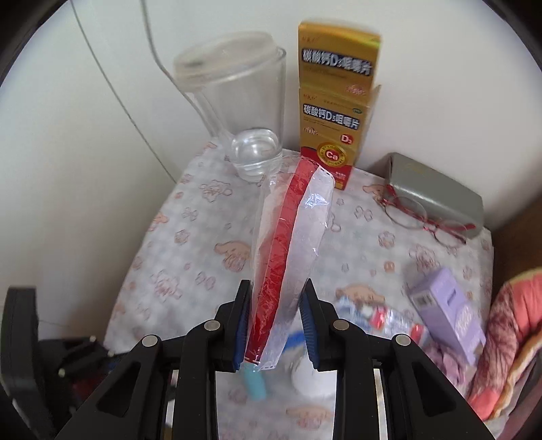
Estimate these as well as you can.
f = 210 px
Can you tell me whether the surface at (x=356, y=117) or the surface at (x=181, y=165) is closer to the camera? surface at (x=356, y=117)
Please compare the surface at (x=172, y=320) and the surface at (x=321, y=368) and say which is nearer to the camera. surface at (x=321, y=368)
Say which is nearer to the lens: the surface at (x=163, y=175) or the surface at (x=433, y=225). surface at (x=433, y=225)
the depth at the surface at (x=283, y=386)? Give it in cm. No need to be exact. Just the number. 16
how far between the surface at (x=283, y=386) and the surface at (x=181, y=165)
Give it in cm. No need to be exact. Just the number. 50
What is the direct line distance between the surface at (x=356, y=117) and the surface at (x=163, y=175)? Give it in cm. No need to be exact. Just the number. 45
